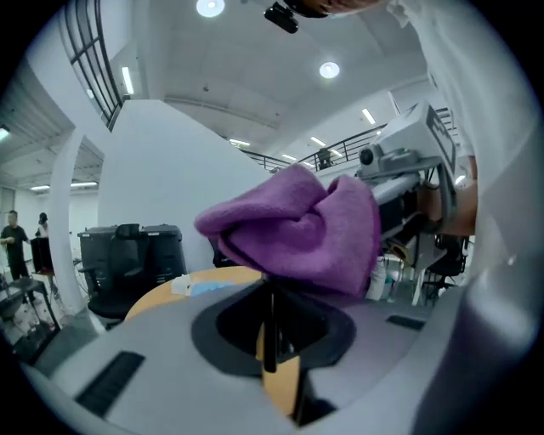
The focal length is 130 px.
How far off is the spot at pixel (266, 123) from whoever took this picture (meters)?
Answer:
5.506 m
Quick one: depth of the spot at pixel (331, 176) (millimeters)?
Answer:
4082 mm
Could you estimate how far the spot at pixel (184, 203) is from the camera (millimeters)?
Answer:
1997 mm
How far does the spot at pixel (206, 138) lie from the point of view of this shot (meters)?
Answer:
2.205 m
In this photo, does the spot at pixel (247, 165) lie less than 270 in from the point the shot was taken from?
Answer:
yes
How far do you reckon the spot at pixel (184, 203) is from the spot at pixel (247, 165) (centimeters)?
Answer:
157.0 cm
